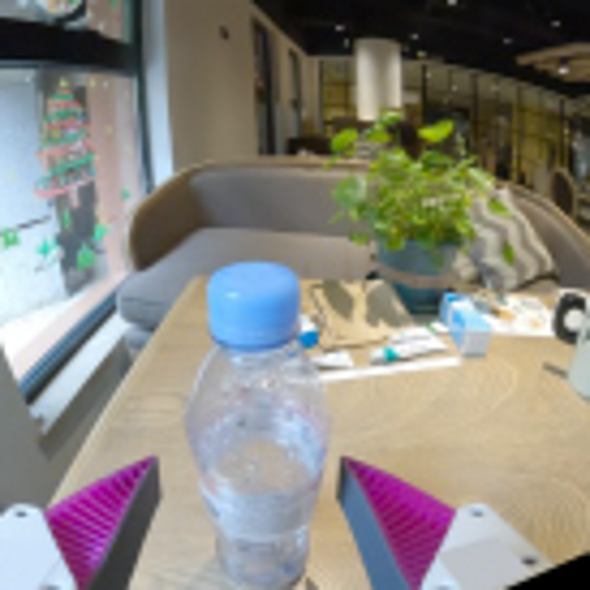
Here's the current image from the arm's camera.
camera-to-wooden table seen at (501, 445) distance (centimeters) = 32.0
distance between the wooden table seen at (501, 445) and the spot at (398, 342) (centimeters) = 20.1
camera range to the spot at (183, 96) (centimeters) = 171.3
the spot at (195, 260) distance from the spot at (135, 53) (centimeters) = 108.7
